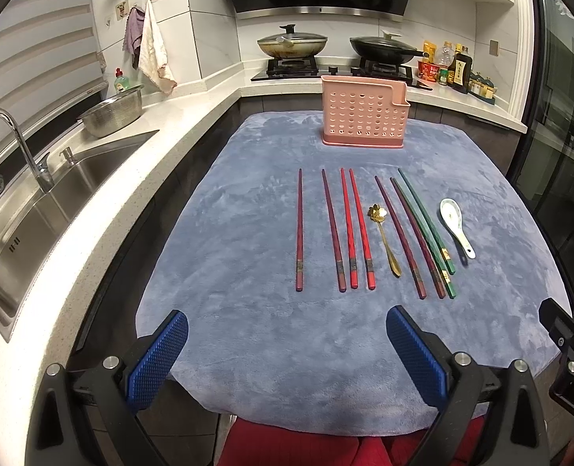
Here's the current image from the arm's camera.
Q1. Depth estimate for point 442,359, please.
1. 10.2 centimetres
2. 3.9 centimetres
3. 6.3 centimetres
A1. 3

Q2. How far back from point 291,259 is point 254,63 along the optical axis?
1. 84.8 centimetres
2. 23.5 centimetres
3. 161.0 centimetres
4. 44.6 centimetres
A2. 1

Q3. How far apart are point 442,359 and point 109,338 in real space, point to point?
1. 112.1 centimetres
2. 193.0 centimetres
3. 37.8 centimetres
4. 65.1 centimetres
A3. 3

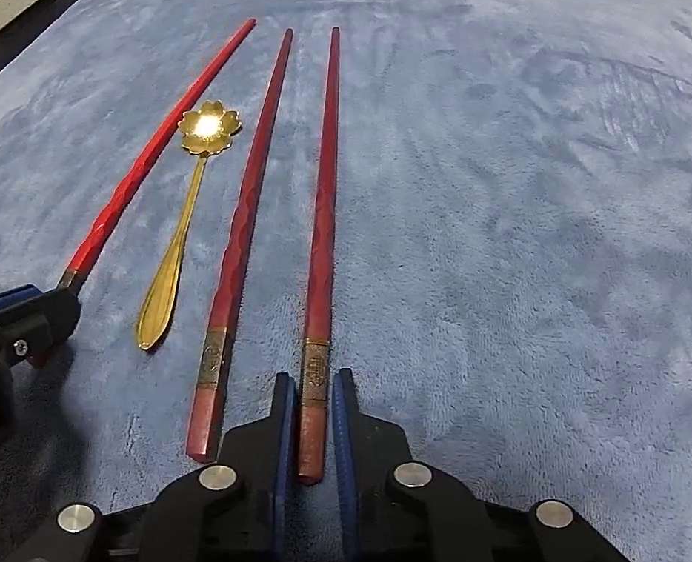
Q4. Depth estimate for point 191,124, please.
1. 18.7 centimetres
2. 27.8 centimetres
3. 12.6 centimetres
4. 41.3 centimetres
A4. 1

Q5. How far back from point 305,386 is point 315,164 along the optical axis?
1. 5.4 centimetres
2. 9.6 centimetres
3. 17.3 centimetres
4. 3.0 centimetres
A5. 1

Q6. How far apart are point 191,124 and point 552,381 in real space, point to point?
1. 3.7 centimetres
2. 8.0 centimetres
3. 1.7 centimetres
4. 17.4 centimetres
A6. 4

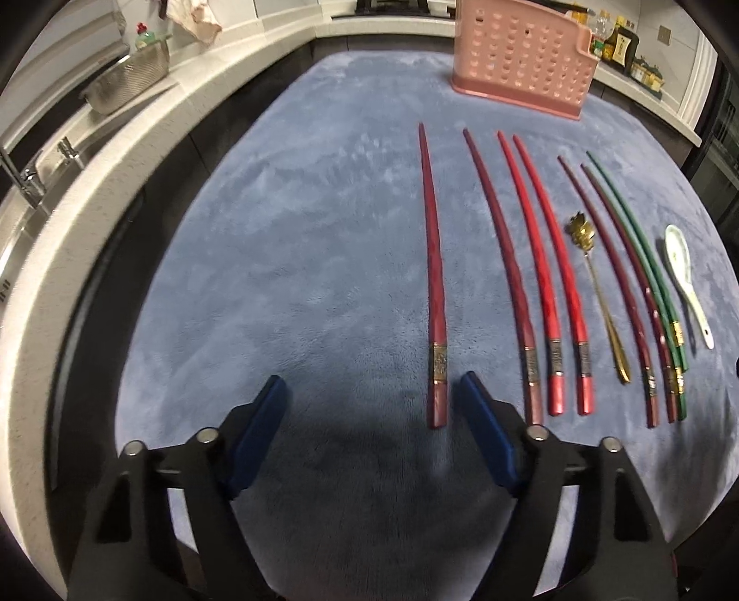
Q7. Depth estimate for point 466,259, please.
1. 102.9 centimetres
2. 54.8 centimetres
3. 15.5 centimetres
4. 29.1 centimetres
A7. 3

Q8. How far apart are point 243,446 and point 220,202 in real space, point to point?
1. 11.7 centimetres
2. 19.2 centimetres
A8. 2

